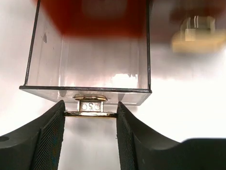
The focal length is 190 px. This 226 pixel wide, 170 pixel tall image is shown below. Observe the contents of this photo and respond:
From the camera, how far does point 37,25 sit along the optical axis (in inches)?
5.22

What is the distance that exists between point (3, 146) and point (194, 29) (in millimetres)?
143

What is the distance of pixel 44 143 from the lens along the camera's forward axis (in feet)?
0.270

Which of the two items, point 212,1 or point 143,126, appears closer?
point 143,126

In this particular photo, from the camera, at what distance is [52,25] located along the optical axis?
0.163 metres

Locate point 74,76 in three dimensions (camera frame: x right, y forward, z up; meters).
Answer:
(-0.040, 0.188, 0.009)

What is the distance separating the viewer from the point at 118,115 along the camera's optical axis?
113 millimetres

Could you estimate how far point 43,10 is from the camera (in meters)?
0.142

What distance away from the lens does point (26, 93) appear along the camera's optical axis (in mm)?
186

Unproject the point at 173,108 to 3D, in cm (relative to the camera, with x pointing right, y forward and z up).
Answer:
(5.6, 17.7, -2.2)

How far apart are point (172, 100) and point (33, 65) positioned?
125 mm

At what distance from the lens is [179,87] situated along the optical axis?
18.1cm

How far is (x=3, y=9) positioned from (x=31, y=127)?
18.3 centimetres

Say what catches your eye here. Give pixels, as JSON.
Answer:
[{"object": "clear drawer", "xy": [89, 70]}]

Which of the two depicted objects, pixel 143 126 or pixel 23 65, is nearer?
pixel 143 126

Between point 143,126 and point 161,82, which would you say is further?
point 161,82

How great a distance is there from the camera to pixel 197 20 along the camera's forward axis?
0.143 meters

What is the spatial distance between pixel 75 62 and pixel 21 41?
67 mm
